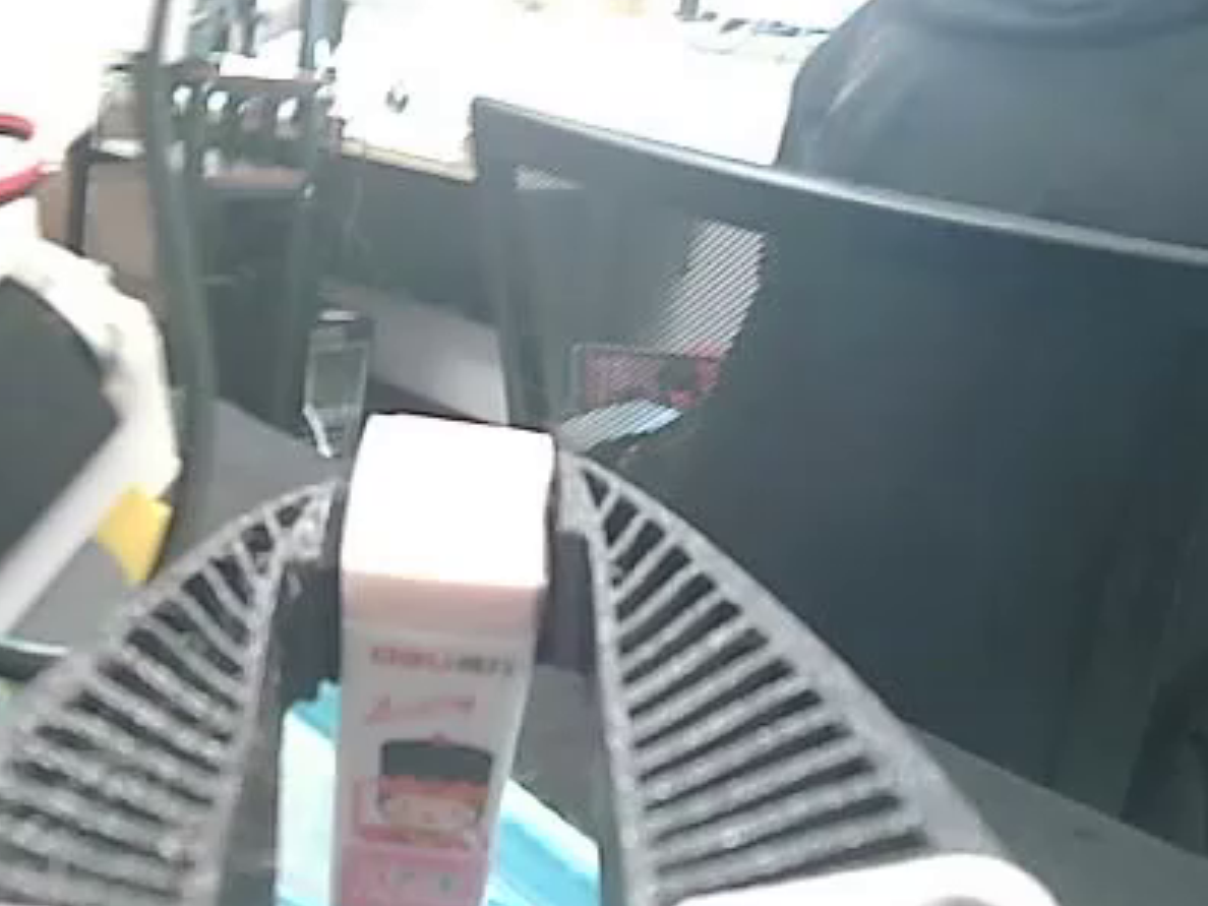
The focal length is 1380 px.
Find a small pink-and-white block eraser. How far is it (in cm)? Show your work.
Location: (437, 730)
Edge pixels: (340, 665), (528, 688)
Size in pixels = sqrt((528 - 340)^2 + (688 - 665)^2) = 189 px
Physical size: about 1.8 cm
Distance from the camera = focal length * physical size / size in pixels = 1380 * 1.8 / 189 = 13.1 cm
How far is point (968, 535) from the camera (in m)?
0.717
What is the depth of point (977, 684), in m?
0.727
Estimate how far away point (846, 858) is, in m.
0.083
